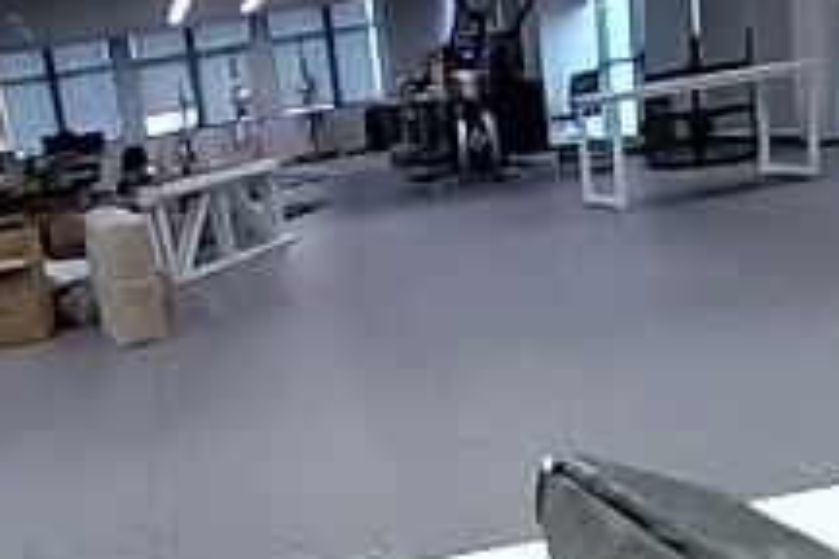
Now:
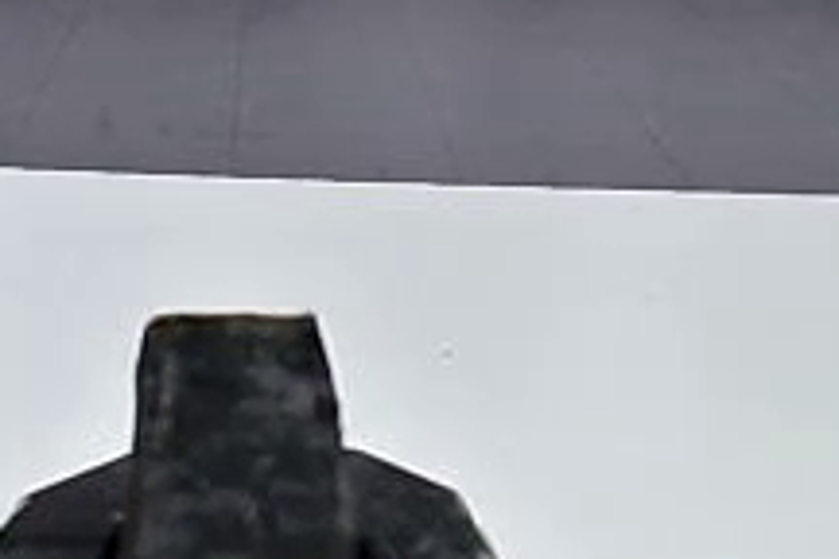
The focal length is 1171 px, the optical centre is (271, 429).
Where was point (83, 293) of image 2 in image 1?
out of view
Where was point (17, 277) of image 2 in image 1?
out of view
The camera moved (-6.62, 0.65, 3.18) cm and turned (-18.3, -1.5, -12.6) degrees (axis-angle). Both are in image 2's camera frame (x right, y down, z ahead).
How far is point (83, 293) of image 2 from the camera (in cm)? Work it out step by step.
Same point in image 1: out of view, so can't triangulate
Depth ~ 32.4 cm
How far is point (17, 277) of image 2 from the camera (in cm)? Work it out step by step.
Same point in image 1: out of view, so can't triangulate
Depth ~ 33.1 cm
